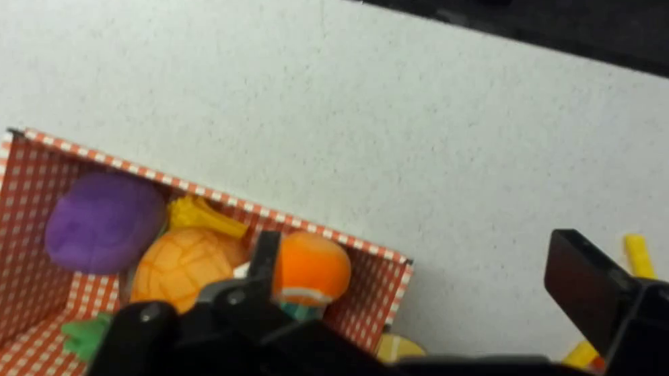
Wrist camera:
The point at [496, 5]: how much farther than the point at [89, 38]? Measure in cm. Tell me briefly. Around 84.0 cm, I think.
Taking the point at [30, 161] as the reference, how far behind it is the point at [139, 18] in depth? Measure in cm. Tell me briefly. Roughly 6.1 cm.
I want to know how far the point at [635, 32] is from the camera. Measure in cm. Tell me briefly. Close to 128.6 cm.
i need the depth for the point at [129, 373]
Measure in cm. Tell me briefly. That's 8.9 cm.
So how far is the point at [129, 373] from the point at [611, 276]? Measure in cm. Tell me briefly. approx 11.6 cm
